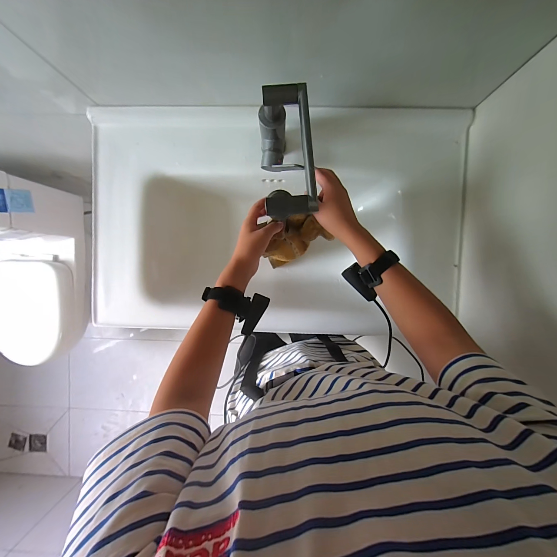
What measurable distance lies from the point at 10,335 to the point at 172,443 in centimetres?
129.3

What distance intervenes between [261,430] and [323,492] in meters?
0.070

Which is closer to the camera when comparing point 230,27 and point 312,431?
point 312,431

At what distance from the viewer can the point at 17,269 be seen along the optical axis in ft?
3.568

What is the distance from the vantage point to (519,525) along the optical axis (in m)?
0.144

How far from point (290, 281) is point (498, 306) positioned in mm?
422

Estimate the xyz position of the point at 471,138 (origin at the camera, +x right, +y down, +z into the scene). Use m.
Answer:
(0.392, -0.284, 0.518)

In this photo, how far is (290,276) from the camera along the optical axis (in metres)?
0.684

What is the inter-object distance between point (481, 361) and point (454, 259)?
0.330 metres

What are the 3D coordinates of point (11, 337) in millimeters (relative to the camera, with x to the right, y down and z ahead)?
(-1106, 246, 1057)

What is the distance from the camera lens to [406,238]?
1.912 feet

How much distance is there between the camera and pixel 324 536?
5.77 inches

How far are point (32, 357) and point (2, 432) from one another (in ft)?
2.636

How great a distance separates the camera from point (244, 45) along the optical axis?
48.0 cm

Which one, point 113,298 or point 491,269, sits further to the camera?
point 113,298

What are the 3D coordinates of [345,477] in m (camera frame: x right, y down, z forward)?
(0.047, 0.140, 0.179)

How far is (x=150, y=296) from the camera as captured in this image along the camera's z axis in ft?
1.895

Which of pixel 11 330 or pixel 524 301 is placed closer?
pixel 524 301

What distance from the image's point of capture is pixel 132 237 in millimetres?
577

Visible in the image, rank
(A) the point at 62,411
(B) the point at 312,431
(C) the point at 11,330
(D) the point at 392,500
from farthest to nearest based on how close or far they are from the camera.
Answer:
1. (A) the point at 62,411
2. (C) the point at 11,330
3. (B) the point at 312,431
4. (D) the point at 392,500

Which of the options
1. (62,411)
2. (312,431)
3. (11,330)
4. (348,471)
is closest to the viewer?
(348,471)

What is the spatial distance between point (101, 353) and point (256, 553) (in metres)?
1.612

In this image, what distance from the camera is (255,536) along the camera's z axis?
150 mm
